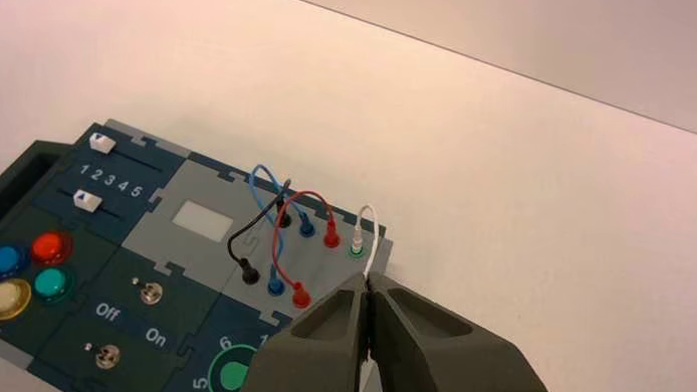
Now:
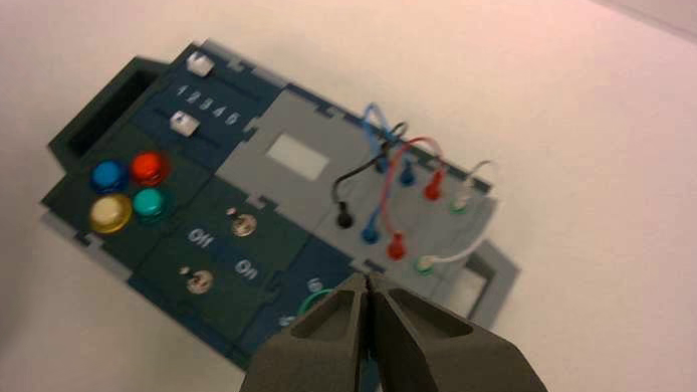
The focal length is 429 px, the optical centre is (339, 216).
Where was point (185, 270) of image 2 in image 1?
[88, 347]
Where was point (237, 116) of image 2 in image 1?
[141, 188]
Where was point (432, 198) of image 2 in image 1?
[332, 245]
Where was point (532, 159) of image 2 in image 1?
[428, 200]
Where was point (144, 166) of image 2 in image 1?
[45, 246]
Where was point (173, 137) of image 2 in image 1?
[76, 214]
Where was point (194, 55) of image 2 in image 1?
[95, 135]
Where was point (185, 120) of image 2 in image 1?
[88, 196]
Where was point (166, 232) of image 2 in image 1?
[70, 310]
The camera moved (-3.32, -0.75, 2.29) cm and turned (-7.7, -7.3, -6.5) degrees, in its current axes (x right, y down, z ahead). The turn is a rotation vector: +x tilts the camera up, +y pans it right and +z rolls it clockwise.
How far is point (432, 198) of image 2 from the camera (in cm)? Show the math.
Same point in image 1: (332, 245)
Lens distortion: small
Without the rotation = (332, 245) rotated by (7.7, 7.3, 6.5) degrees = (387, 189)
Disparity in x = 387 − 432 = -45 px
Pixels from centre = 387 − 339 = 48 px
Depth = (focal length × move right − pixels from centre × move ahead) ÷ disparity = (429 × (-3.32) − 48 × 2.29) ÷ (-45) = (-1424.28 − 109.92) ÷ (-45) = -1534.2 ÷ (-45) = 34.1 cm
